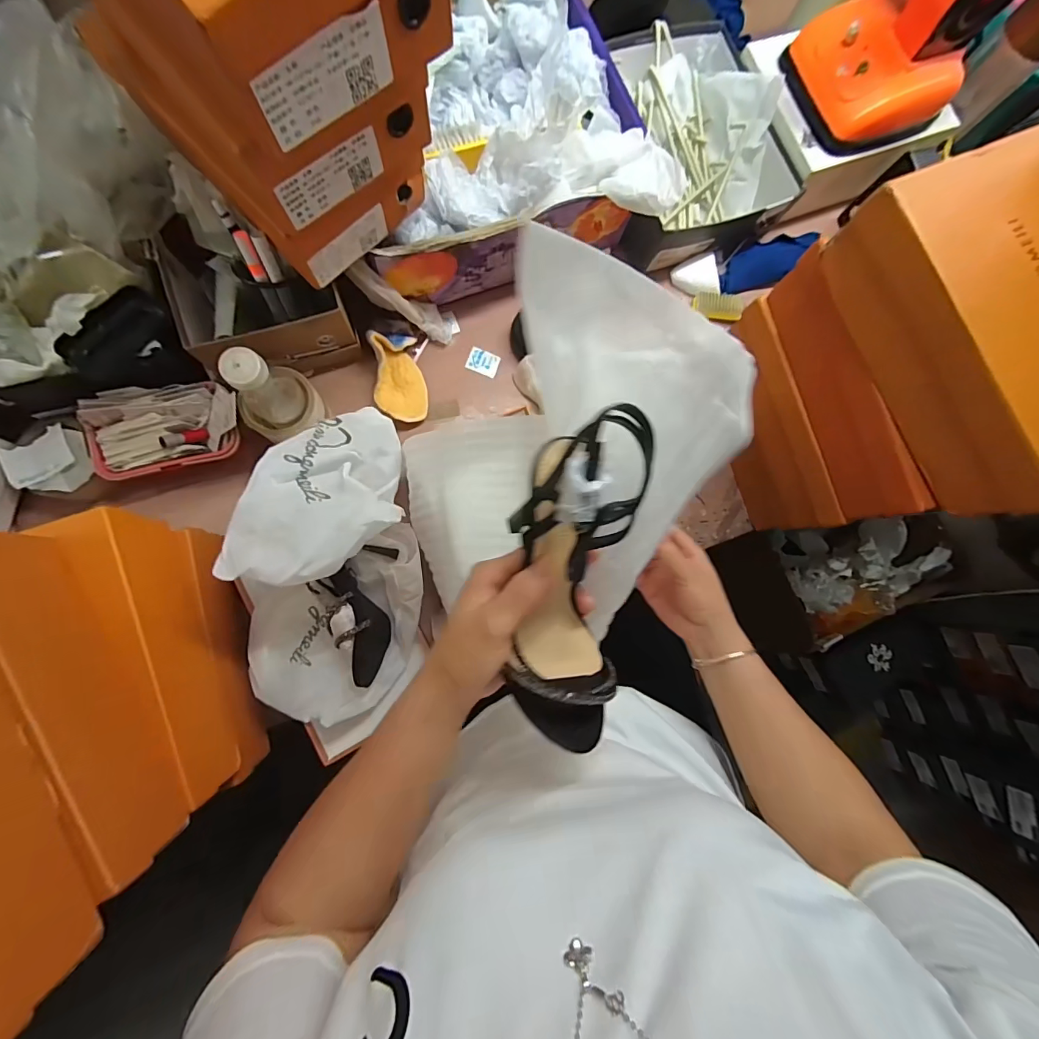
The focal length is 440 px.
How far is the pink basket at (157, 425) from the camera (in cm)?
55.0
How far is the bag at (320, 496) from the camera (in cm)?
49.1
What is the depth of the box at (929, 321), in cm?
39.0
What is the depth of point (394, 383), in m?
0.604
